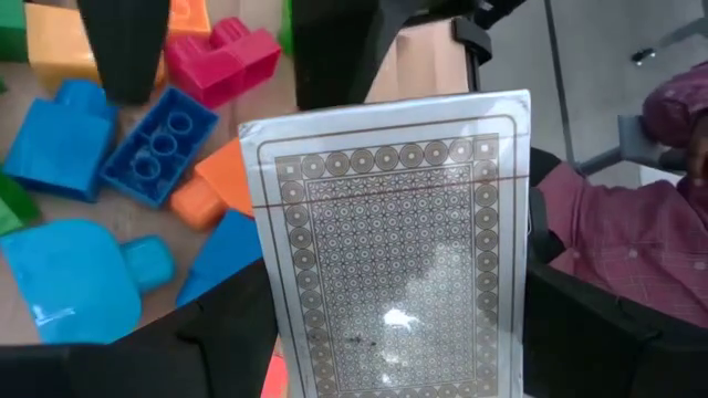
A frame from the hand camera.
At what distance from the camera does the card pack seen at (393, 237) appear?
8.2 cm
Find the depth of the spot at (14, 200).
15.4 cm
Which is the more faraway one, the spot at (313, 103) or the spot at (678, 280)?
The spot at (678, 280)
I'd like the distance from the camera to the spot at (201, 21).
21.3 cm
